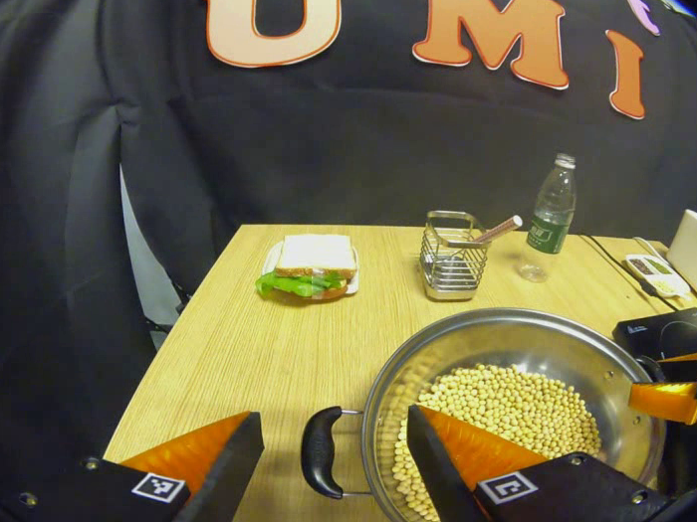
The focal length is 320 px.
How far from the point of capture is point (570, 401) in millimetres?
242

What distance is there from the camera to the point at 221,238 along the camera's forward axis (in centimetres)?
74.1

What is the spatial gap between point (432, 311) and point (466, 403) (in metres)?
0.161

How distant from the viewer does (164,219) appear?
2.072ft

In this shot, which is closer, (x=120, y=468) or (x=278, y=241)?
(x=120, y=468)

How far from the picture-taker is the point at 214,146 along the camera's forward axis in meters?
0.598

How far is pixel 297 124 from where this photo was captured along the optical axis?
0.568m

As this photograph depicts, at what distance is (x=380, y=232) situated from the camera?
0.613 meters

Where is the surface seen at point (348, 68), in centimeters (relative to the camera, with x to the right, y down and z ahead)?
(0.7, -40.5, 48.9)

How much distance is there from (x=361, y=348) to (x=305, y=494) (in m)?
0.190

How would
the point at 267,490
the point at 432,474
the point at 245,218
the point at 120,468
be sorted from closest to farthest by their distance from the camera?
the point at 120,468
the point at 432,474
the point at 267,490
the point at 245,218

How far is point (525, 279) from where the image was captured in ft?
1.540

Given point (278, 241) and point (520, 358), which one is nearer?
point (520, 358)

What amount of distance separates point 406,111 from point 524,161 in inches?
10.59

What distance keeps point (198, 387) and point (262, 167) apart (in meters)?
0.515

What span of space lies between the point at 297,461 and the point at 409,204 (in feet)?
1.869

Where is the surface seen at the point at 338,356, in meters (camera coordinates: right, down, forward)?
(-0.010, 0.116, 0.328)

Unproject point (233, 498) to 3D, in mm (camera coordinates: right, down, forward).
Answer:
(-40, 100, 80)

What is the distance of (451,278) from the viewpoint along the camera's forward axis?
0.423 meters

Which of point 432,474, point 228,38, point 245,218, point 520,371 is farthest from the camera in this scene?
point 245,218

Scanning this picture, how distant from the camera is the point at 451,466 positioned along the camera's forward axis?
0.086m

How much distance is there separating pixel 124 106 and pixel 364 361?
0.688 metres

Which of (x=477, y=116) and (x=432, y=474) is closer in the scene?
(x=432, y=474)
